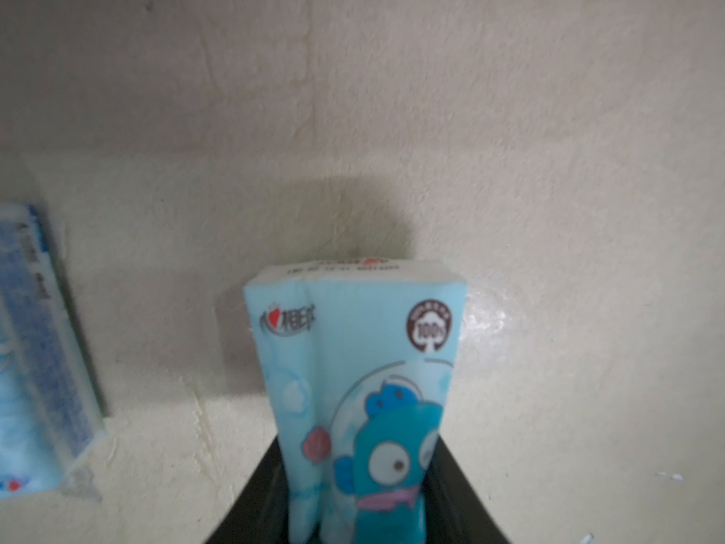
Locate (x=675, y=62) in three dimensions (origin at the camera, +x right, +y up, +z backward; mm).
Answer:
(91, 57, -88)

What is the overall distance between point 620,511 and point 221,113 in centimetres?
22.4

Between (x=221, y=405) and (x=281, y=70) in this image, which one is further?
(x=221, y=405)

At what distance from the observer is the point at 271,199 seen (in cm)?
8.9

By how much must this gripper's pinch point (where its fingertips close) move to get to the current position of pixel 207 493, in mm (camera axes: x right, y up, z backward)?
(-59, -32, -23)

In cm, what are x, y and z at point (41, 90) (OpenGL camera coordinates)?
(-8.2, 4.3, -7.5)

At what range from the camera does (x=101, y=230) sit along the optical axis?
87 mm

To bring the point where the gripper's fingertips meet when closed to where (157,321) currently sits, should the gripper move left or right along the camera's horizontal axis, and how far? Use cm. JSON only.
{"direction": "left", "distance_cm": 6.4}

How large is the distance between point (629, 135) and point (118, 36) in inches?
5.70

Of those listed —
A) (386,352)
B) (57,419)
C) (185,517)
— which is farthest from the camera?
(185,517)

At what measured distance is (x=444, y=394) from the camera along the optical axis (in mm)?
70

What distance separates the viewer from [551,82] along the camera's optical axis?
8.6 centimetres

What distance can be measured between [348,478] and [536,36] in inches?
4.59

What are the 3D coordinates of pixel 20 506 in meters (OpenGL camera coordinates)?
(-0.126, -0.081, -0.113)

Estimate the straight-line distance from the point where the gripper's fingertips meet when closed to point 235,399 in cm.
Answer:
4.6

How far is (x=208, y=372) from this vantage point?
10.4 centimetres

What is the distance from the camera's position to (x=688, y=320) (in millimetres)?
116

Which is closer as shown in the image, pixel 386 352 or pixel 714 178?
pixel 386 352

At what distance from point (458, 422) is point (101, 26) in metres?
0.158

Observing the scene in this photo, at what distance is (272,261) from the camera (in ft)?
0.309

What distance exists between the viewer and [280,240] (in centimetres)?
9.3

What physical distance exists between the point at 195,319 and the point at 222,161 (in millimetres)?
47

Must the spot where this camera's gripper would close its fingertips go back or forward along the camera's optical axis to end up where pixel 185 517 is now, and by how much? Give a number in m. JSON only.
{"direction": "forward", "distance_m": 0.025}

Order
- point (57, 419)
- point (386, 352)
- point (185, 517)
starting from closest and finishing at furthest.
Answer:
point (386, 352), point (57, 419), point (185, 517)

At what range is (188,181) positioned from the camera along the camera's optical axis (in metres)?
0.085

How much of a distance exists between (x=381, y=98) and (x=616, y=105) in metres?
0.071

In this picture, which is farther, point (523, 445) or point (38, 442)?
point (523, 445)
